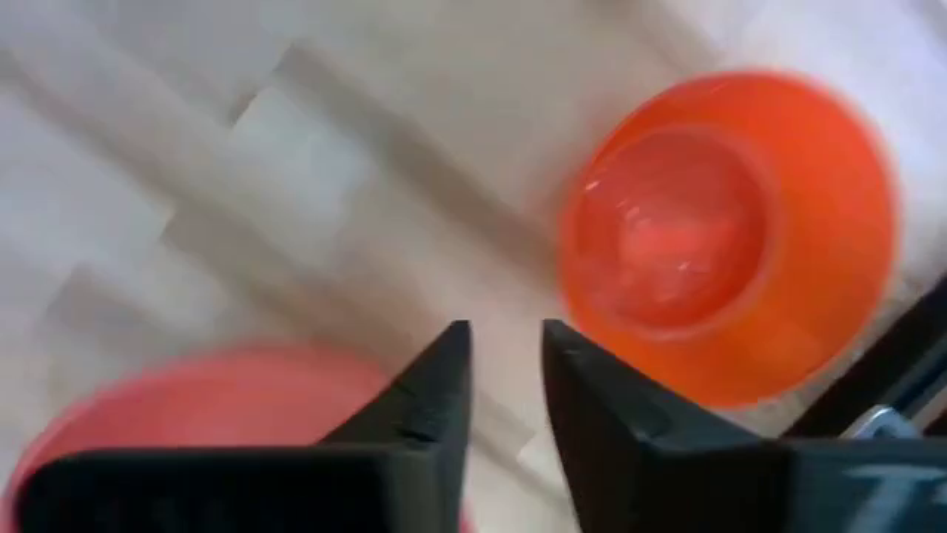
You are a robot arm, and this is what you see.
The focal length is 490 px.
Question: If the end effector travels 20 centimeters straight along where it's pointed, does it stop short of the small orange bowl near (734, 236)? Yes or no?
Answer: no

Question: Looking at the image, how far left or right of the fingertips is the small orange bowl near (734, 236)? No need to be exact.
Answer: right: 10 centimeters

